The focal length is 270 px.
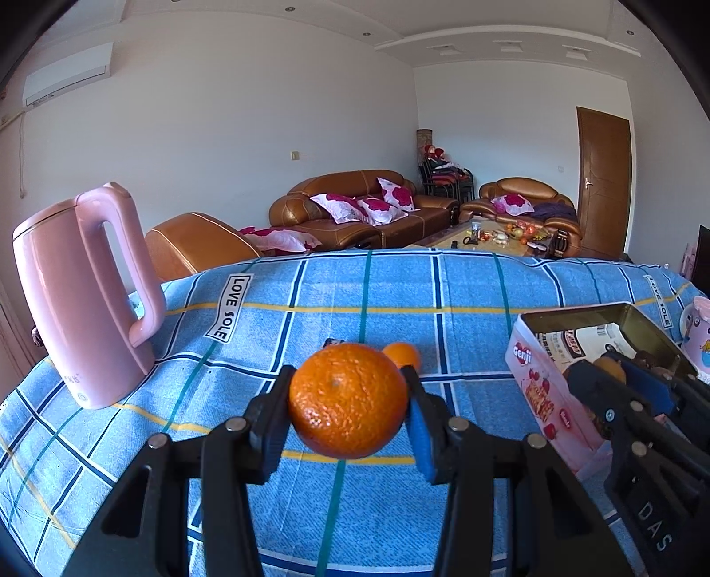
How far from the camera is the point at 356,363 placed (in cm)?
9.4

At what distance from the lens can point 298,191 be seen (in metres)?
2.40

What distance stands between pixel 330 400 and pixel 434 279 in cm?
23.6

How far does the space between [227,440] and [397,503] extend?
0.393 feet

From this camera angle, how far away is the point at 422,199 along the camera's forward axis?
3192mm

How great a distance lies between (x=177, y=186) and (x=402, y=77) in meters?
3.75

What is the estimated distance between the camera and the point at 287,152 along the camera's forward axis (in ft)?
7.63

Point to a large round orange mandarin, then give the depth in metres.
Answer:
[349, 400], 0.086 metres

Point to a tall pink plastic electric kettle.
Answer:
[84,293]

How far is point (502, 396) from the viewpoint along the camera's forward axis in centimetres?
19.0

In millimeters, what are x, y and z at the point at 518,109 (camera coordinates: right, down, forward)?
(2503, -2834, 2593)

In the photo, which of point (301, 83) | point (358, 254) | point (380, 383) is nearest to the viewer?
point (380, 383)

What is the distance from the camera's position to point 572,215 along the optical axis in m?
2.30

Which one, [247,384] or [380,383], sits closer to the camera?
[380,383]

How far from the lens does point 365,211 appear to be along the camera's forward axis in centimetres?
234.1

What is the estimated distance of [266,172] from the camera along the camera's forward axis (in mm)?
2241

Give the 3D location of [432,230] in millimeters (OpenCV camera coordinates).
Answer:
(903, -777, 2704)

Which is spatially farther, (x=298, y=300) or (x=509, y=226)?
(x=509, y=226)

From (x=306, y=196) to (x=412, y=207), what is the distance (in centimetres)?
125.7
